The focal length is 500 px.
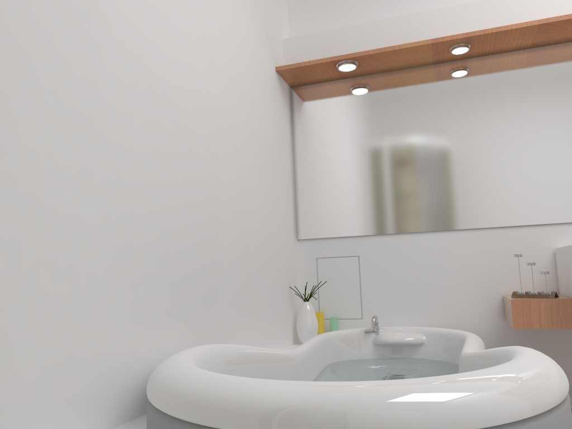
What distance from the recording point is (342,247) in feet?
8.84

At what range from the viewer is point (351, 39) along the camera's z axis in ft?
8.72

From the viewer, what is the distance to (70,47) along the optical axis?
3.85 feet

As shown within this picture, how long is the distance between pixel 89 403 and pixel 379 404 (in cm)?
70

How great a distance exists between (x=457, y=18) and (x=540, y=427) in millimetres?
2148

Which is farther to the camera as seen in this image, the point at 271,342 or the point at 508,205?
the point at 508,205

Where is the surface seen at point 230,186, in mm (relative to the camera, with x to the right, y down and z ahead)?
(-221, -110, 1974)

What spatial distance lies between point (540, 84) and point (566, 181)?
50cm

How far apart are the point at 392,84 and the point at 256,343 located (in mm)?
1555

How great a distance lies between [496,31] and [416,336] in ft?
4.83

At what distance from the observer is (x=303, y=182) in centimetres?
280

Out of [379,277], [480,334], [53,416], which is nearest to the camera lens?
[53,416]

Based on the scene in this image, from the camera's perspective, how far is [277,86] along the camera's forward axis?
2651 mm

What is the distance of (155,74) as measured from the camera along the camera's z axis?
4.96 feet

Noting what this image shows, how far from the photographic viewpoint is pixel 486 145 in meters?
2.50

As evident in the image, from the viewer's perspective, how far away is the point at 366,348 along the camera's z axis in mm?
2429

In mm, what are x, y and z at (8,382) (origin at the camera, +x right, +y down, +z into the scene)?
(-528, 321, 944)

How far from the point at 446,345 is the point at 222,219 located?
1.20 metres

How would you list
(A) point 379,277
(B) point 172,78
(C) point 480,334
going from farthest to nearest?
(A) point 379,277
(C) point 480,334
(B) point 172,78

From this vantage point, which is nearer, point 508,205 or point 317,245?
point 508,205

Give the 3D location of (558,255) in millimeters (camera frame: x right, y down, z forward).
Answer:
(1251, 189, 2276)

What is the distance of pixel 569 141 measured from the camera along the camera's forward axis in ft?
7.82

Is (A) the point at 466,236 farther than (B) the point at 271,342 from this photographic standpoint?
Yes
